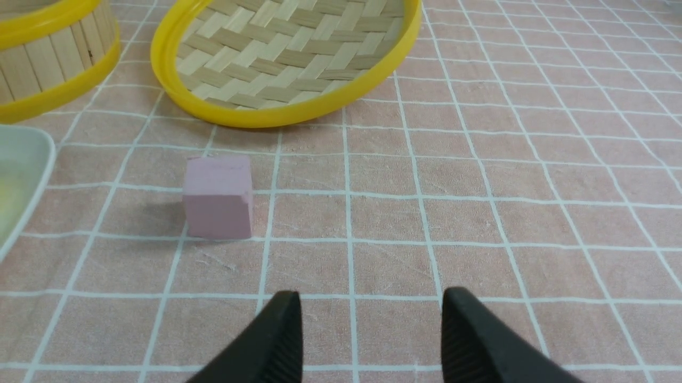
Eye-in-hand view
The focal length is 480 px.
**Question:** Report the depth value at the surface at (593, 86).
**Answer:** 17.4 inches

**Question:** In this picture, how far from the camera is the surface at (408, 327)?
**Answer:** 9.7 inches

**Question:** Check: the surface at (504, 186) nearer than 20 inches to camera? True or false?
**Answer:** true

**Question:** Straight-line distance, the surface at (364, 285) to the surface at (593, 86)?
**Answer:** 12.5 inches

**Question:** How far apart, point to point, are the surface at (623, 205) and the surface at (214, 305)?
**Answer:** 10.6 inches

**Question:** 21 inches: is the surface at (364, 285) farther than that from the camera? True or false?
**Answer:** false

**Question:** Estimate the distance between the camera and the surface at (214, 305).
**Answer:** 9.8 inches

